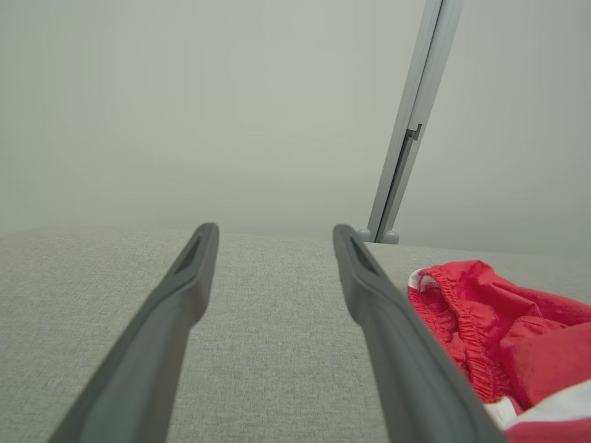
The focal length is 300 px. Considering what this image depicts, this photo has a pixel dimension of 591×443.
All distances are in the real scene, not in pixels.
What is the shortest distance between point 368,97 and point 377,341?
0.62 metres

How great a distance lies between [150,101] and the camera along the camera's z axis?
60.3 centimetres

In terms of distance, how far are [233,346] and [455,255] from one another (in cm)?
35.7

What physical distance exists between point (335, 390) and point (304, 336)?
5.3 cm

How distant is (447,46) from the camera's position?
0.57 metres

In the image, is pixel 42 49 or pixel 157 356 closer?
pixel 157 356

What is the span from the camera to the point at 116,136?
24.98 inches

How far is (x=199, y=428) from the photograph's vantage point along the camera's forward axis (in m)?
0.19

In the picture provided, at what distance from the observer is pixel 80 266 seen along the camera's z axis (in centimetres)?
32.4

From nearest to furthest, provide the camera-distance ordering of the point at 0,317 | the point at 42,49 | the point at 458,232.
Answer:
the point at 0,317, the point at 42,49, the point at 458,232

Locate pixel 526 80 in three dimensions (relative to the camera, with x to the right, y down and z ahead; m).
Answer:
(0.473, -0.290, 0.606)

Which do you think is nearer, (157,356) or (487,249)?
(157,356)

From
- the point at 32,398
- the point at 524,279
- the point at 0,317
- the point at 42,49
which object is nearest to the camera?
the point at 32,398

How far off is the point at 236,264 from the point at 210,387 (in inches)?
6.26

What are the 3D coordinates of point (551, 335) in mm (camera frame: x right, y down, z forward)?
(193, 86, 227)

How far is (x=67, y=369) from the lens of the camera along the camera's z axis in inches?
8.35

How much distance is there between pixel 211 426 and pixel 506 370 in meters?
0.22

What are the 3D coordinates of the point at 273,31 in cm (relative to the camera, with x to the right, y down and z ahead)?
(-4.2, -36.1, 55.3)

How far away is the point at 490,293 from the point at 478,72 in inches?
19.94

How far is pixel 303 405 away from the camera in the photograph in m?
0.21

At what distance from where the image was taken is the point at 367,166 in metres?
0.68

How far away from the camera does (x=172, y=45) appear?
1.830ft

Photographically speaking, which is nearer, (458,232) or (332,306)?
(332,306)
